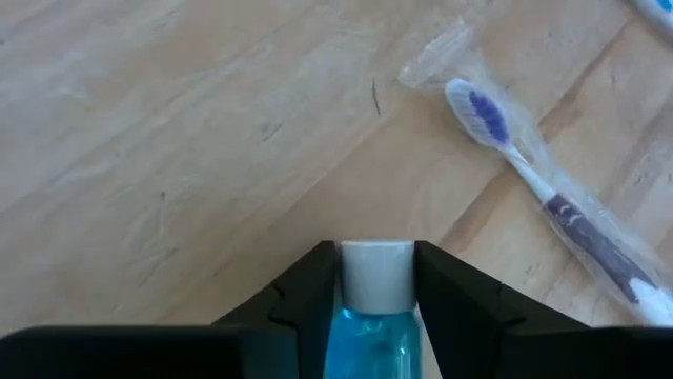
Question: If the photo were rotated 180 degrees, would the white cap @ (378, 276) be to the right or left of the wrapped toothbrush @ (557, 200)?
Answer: right

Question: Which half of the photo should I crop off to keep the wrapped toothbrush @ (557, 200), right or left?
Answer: left

